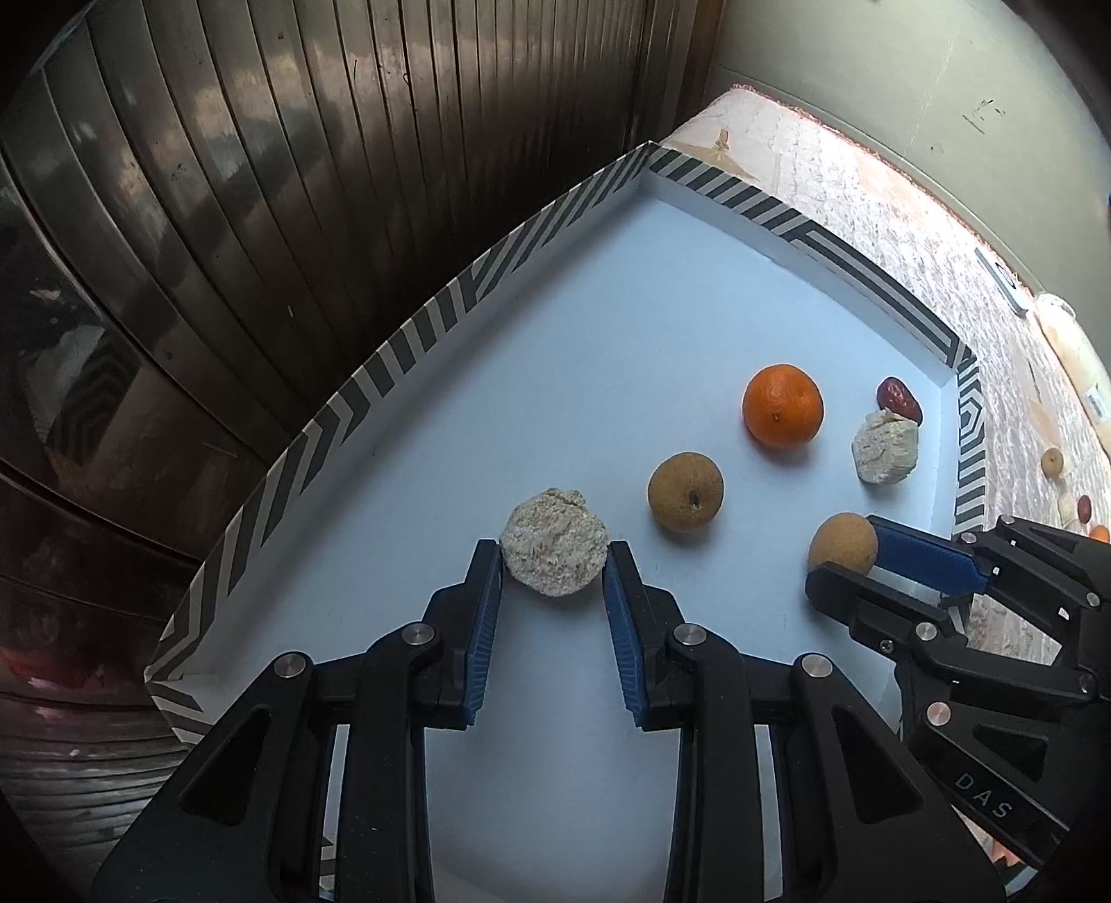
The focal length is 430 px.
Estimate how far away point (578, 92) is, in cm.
32.5
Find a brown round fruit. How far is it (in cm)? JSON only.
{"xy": [685, 487], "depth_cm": 12.2}
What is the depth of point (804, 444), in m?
0.14
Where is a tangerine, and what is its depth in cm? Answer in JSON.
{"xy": [781, 409], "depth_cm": 13.3}
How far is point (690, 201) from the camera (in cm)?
20.2
